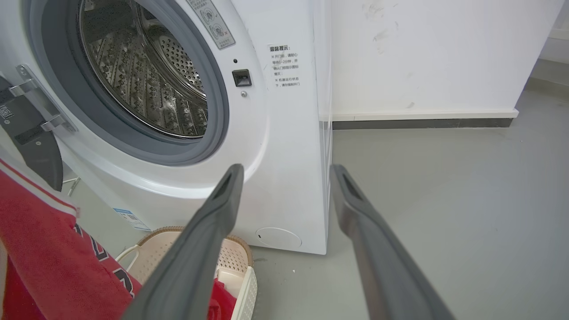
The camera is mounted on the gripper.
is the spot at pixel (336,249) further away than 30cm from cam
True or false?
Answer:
True.
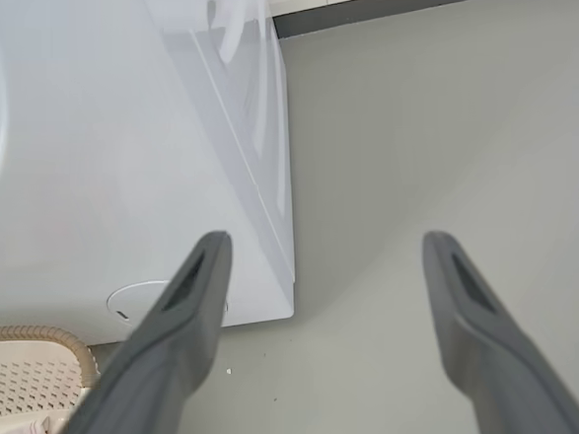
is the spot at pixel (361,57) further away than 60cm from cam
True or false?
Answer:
True.
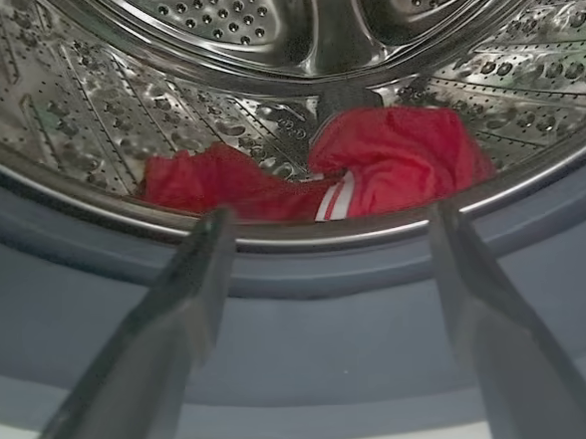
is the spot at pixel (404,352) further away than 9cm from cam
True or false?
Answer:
True.
